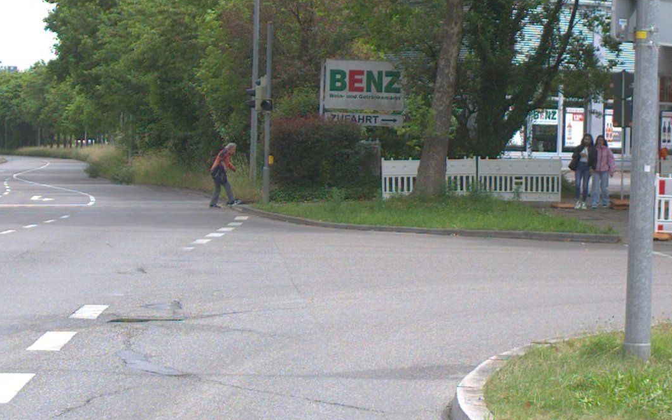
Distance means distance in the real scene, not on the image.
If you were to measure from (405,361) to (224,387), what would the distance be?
85.7 inches

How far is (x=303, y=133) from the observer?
5336cm

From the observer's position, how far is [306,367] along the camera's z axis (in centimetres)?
1499

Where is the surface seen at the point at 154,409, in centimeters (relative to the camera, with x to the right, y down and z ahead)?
(-105, 115, 1261)

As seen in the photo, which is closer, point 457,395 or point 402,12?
point 457,395

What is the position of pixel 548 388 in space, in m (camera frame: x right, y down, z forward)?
(1.21, 1.01, 12.56)

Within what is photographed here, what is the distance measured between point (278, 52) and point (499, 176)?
37.1ft

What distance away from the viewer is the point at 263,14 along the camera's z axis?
6246 cm

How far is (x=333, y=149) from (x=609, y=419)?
42.2 meters

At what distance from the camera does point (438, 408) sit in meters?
13.1

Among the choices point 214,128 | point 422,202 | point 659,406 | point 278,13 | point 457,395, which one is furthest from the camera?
point 214,128

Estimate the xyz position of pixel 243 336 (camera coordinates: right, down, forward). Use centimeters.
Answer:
(-73, 100, 1721)

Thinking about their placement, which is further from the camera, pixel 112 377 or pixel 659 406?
pixel 112 377

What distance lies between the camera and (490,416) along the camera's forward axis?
11.6 m

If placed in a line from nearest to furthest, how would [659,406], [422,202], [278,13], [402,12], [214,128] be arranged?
[659,406], [422,202], [402,12], [278,13], [214,128]

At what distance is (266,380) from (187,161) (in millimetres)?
62508

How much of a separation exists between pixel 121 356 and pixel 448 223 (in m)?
24.4

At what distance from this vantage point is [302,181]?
176 ft

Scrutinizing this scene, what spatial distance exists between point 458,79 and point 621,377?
110 ft

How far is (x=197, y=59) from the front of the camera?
69.8 metres

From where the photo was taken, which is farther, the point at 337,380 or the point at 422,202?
the point at 422,202

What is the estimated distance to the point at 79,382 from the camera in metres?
13.8

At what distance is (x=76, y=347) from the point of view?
15.9 meters
